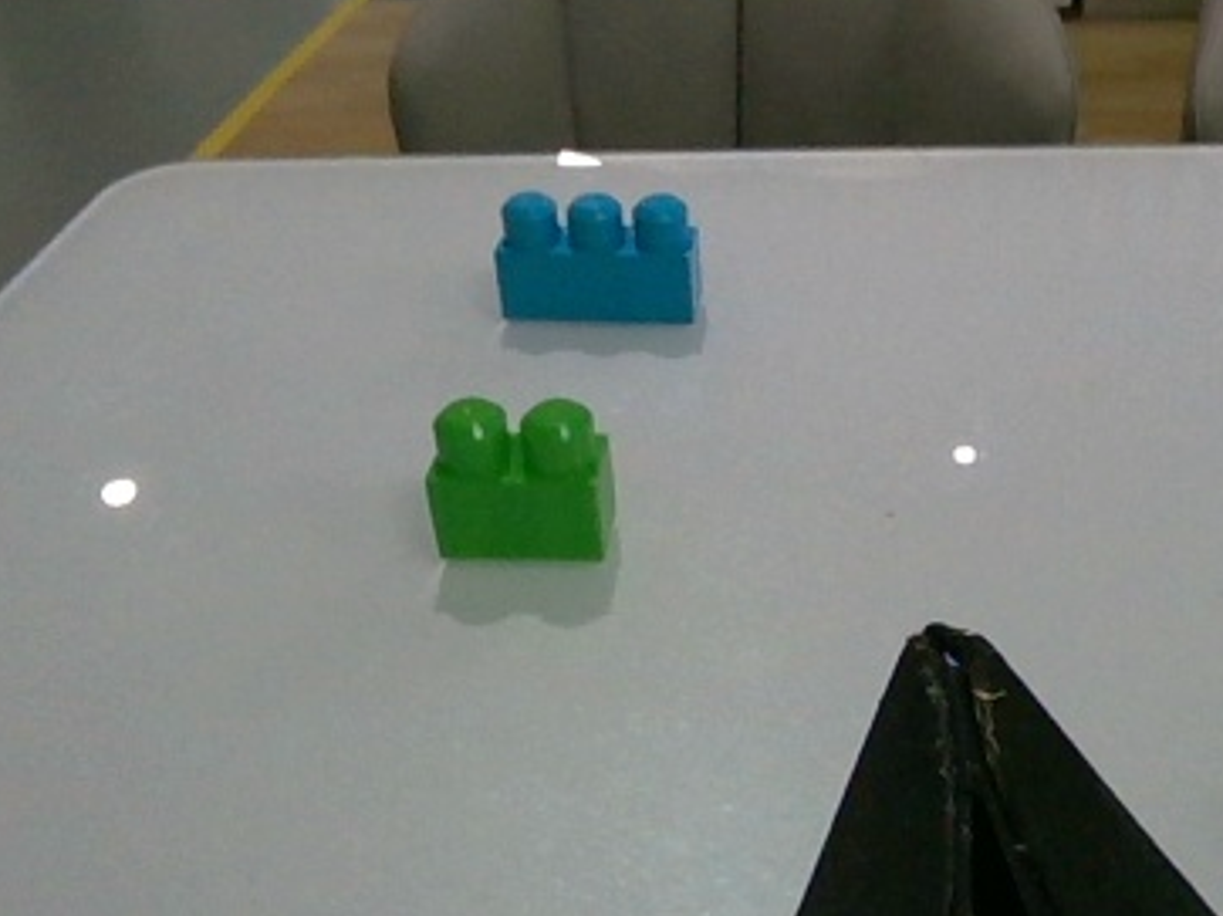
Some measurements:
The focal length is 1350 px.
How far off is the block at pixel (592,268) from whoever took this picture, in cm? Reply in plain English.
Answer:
The distance from the camera to the block at pixel (592,268) is 65.0 cm.
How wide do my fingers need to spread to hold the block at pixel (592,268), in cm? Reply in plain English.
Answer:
Measured across, the block at pixel (592,268) comes to 6.2 cm.
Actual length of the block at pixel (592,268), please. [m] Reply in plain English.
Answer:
Tip to tip, the block at pixel (592,268) measures about 0.099 m.
